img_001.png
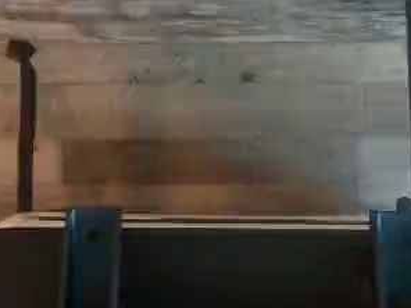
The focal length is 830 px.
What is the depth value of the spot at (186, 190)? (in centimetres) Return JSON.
{"estimate_cm": 99.8}
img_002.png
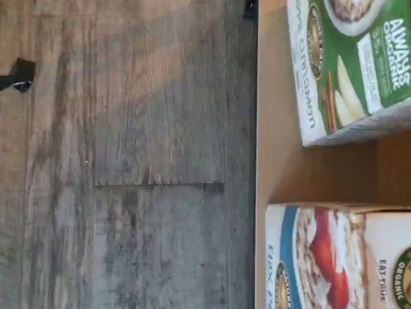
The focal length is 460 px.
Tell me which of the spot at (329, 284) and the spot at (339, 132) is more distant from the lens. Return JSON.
{"estimate": "spot at (339, 132)"}
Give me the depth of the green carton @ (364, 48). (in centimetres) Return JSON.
{"estimate_cm": 22.9}
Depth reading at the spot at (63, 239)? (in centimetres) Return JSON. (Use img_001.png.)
{"estimate_cm": 64.5}
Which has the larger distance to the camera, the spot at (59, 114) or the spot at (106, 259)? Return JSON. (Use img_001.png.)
{"estimate": "spot at (59, 114)"}
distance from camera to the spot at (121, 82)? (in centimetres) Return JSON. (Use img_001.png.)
{"estimate_cm": 99.2}
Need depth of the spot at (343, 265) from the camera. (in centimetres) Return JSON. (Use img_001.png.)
{"estimate_cm": 67.3}
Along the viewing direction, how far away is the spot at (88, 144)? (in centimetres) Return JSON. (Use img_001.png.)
{"estimate_cm": 99.6}
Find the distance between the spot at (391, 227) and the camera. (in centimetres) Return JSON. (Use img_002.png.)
{"estimate_cm": 18.2}
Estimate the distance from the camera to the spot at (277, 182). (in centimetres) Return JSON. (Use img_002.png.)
{"estimate_cm": 38.4}
